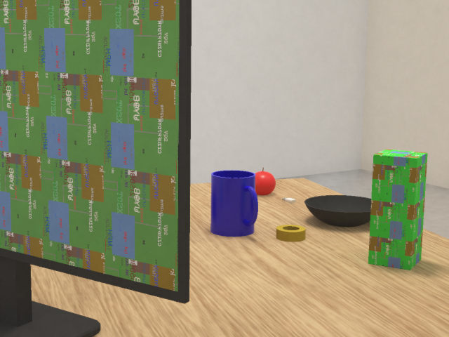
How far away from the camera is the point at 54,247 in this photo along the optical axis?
894mm

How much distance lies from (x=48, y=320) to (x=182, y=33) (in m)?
0.45

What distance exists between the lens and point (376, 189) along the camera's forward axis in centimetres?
126.6

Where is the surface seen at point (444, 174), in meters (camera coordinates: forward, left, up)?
(5.092, -1.458, -0.040)

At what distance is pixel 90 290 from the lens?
1.14 meters

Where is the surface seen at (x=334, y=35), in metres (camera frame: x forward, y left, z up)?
(5.423, -0.780, 0.939)

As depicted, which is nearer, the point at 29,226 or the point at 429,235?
the point at 29,226

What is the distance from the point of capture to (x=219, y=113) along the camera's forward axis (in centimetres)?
498.9

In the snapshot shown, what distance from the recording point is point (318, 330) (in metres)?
1.00

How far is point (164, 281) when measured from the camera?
2.646 feet

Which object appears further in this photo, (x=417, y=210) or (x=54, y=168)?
(x=417, y=210)

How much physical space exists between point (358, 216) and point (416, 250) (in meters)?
0.23

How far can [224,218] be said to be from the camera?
1449mm

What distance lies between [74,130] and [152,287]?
0.636 feet

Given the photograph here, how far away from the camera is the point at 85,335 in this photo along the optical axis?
3.124ft

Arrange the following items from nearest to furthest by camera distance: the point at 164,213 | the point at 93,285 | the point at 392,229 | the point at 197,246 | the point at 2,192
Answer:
the point at 164,213, the point at 2,192, the point at 93,285, the point at 392,229, the point at 197,246

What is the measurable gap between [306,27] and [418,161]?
415.5 cm
